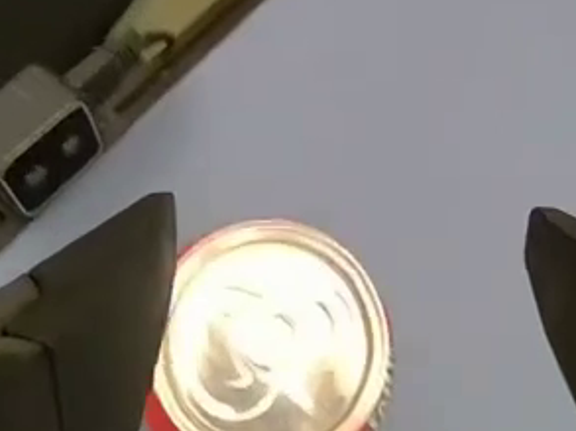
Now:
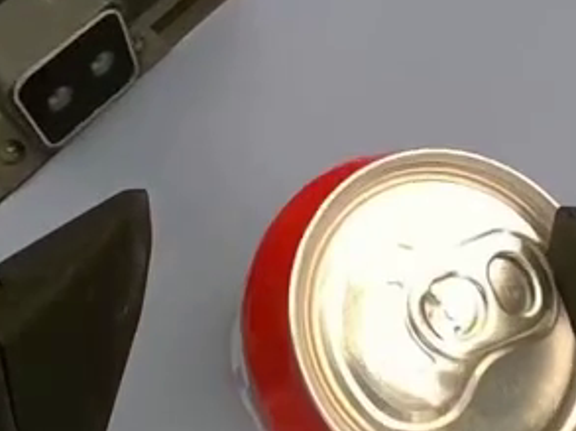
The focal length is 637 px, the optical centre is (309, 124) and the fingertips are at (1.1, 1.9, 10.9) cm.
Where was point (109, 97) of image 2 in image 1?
[76, 171]
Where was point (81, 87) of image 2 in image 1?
[53, 165]
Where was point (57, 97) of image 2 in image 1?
[33, 174]
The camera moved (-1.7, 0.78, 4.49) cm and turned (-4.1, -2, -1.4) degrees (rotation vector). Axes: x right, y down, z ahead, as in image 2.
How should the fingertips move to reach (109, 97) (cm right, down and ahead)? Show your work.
Match in image 1: (76, 171)
Lens distortion: small
Corrected for the turn = (76, 171) rotated by (4.1, 2, 1.4) degrees = (101, 120)
Shift in y = 120 - 97 = 23 px
Pixels from centre = 120 - 124 = -4 px
Depth = (focal length * move down - pixels from centre * move ahead) / shift = (637 * 0.78 - (-4) * 4.49) / 23 = (496.86 - (-17.96)) / 23 = 514.82 / 23 = 22.4 cm
Right of the camera = (x - centre x) * depth / focal length = (109 - 309) * 22.4 / 637 = -7.0 cm
Down from the camera = (y - centre y) * depth / focal length = (97 - 124) * 22.4 / 637 = -0.9 cm
From the fingertips = (right, down, depth) - fingertips = (-7.0, -0.9, 22.4) - (1.1, 1.9, 10.9) = (-8.1, -2.8, 11.5) cm
Between the fingers? no
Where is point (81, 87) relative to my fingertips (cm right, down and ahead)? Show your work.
Match in image 1: (53, 165)
Lens distortion: small
Corrected for the turn = (53, 165) rotated by (4.1, 2, 1.4) degrees = (79, 113)
Shift in y = 113 - 87 = 26 px
Pixels from centre = 113 - 124 = -11 px
Depth = (focal length * move down - pixels from centre * move ahead) / shift = (637 * 0.78 - (-11) * 4.49) / 26 = (496.86 - (-49.39)) / 26 = 546.25 / 26 = 21.0 cm
Right of the camera = (x - centre x) * depth / focal length = (81 - 309) * 21.0 / 637 = -7.5 cm
Down from the camera = (y - centre y) * depth / focal length = (87 - 124) * 21.0 / 637 = -1.2 cm
From the fingertips = (right, down, depth) - fingertips = (-7.5, -1.2, 21.0) - (1.1, 1.9, 10.9) = (-8.6, -3.1, 10.1) cm
Between the fingers? no
